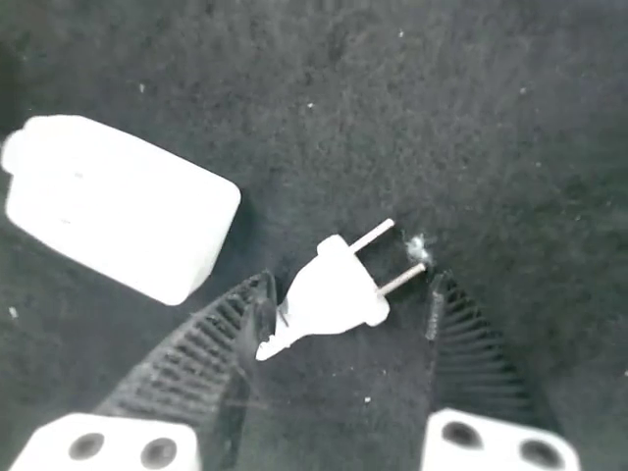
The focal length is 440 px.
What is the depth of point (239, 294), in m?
0.12
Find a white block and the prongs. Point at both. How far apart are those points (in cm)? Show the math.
White block: at (119, 221), depth ≈ 10.0 cm
Prongs: at (373, 236), depth ≈ 11.6 cm
Gap in the image plane ≈ 5.9 cm
Depth gap = 11.6 − 10.0 = 1.6 cm
Straight-line distance = √(gap in the image plane² + depth gap²) = √(5.9² + 1.6²) = 6.1 cm
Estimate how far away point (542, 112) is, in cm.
10.5
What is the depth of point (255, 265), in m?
0.12
